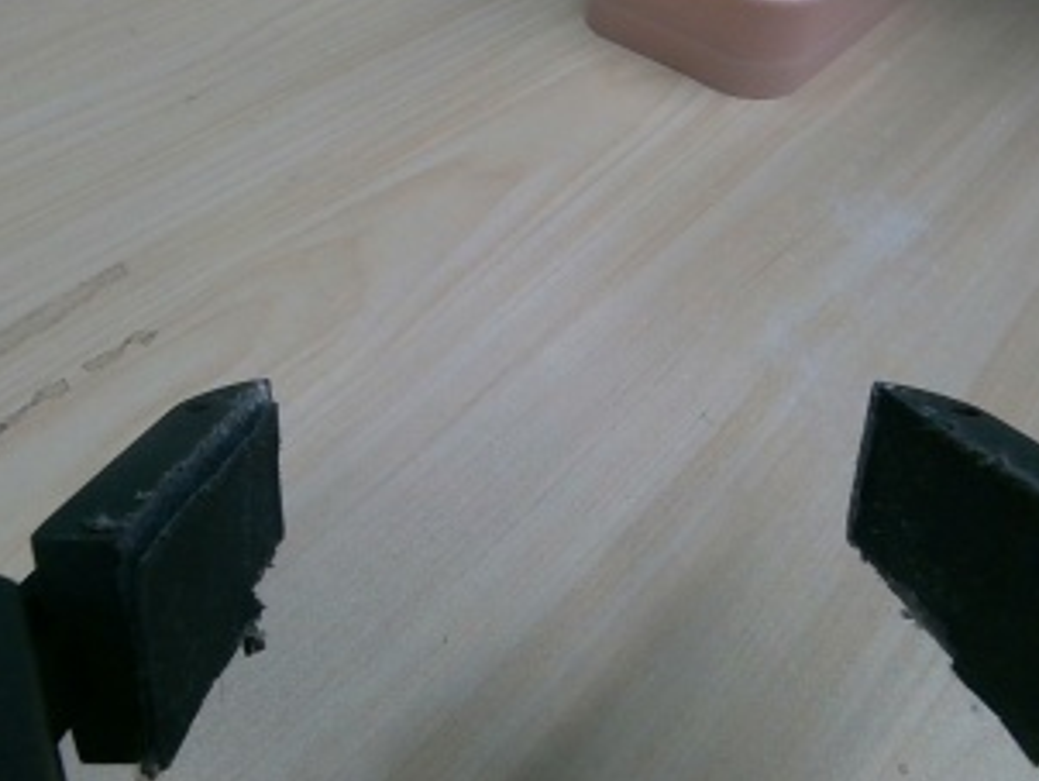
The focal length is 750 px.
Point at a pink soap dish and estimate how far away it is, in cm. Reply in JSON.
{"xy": [748, 22], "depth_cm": 23.8}
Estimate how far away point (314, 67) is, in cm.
26.1
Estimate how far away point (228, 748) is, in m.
0.138
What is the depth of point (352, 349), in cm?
19.2
